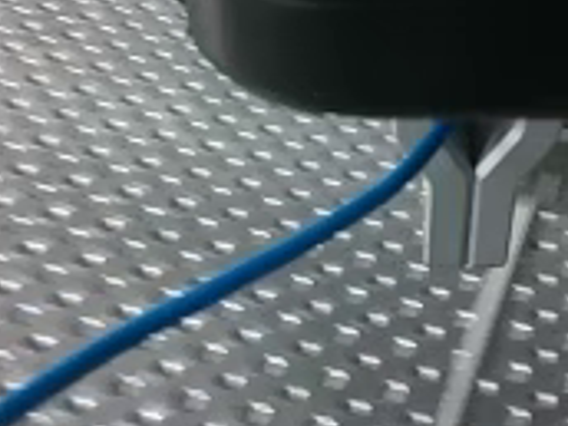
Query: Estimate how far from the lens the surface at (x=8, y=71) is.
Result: The camera is 438 mm from the surface at (x=8, y=71).
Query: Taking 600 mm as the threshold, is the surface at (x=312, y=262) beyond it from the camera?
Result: No.
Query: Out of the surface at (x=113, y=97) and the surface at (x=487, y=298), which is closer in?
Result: The surface at (x=487, y=298) is closer to the camera.
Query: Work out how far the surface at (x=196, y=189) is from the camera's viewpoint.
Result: 388 mm, roughly.
